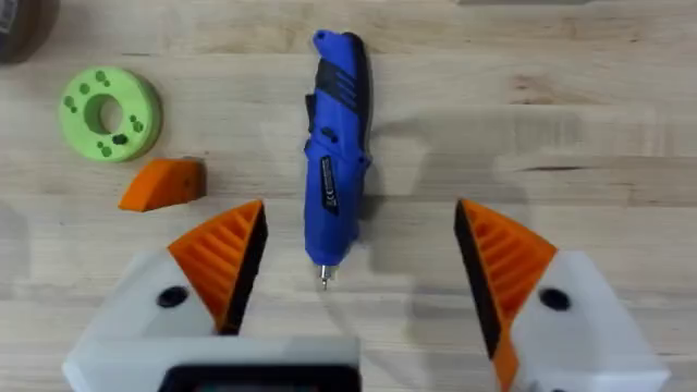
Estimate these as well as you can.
[request] Figure out the length of the screwdriver located at 335,152. I need it in inches.
[reply] 7.8
[request] How wide does the screwdriver located at 335,152 measure (inches)?
[reply] 2.2
[request] Give me the range from the camera to the screwdriver located at 335,152. I need it in inches.
[reply] 13.2
